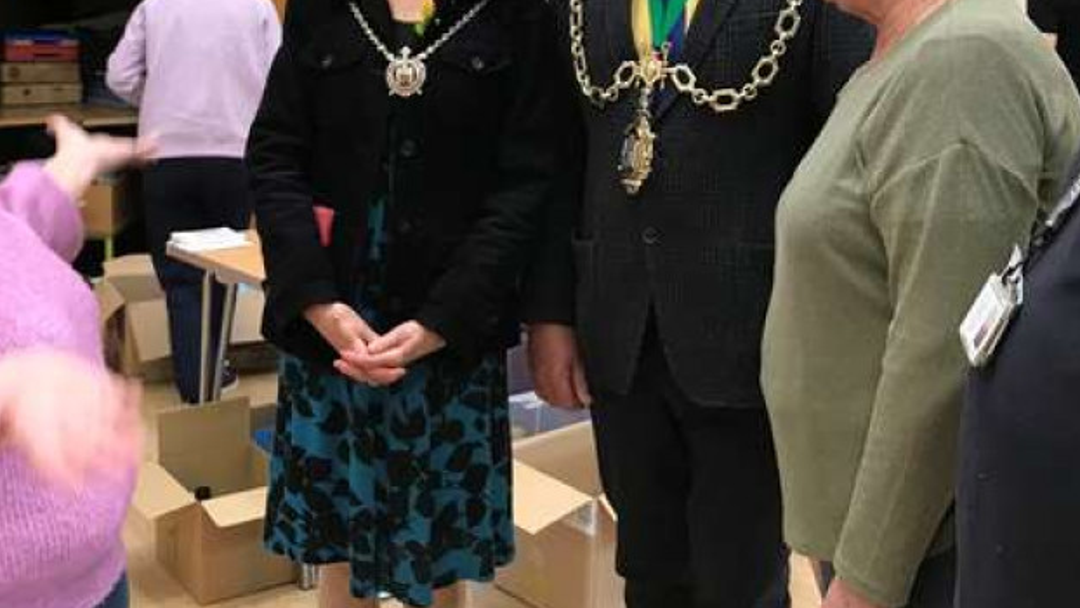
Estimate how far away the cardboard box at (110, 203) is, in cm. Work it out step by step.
Opposite edges: (107, 176), (106, 239)
Real size ≈ 21.2 cm
Apparent size = √((107 − 106)² + (239 − 176)²) = 63 px
Focal length ≈ 1280 px
Distance = focal length × real size / apparent size = 1280 × 21.2 / 63 = 430.7 cm
